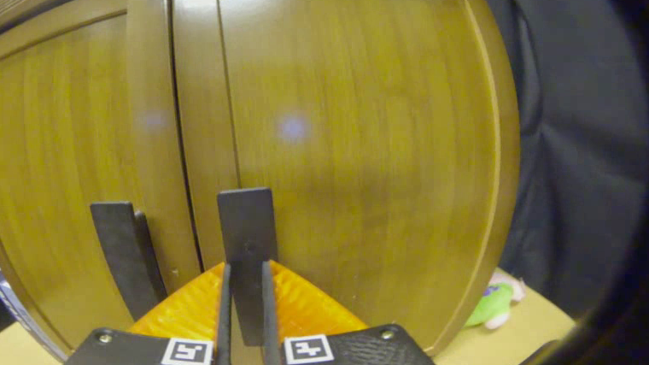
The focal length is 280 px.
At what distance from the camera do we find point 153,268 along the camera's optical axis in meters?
0.15

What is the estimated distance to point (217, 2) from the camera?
14.3 centimetres

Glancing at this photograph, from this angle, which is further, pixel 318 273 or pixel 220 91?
pixel 318 273

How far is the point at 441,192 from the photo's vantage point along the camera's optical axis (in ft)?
0.69

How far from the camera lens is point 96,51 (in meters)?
0.13

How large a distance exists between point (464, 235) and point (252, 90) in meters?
0.23

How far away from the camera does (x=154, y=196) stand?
0.535 feet

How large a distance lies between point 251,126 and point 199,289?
0.12m

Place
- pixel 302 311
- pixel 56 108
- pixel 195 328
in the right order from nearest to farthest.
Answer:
pixel 195 328 → pixel 302 311 → pixel 56 108

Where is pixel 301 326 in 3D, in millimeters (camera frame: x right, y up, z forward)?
(-4, -60, 88)

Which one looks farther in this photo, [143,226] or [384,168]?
[384,168]

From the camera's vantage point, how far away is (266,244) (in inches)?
5.80

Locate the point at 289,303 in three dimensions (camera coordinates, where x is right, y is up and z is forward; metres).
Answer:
(-0.011, -0.058, 0.106)

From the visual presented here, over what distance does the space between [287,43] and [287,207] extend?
0.13 meters

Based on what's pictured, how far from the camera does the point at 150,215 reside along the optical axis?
165mm

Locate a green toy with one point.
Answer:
(494, 303)

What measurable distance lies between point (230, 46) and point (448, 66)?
17.0 cm

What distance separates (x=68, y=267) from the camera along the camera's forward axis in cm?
15.9
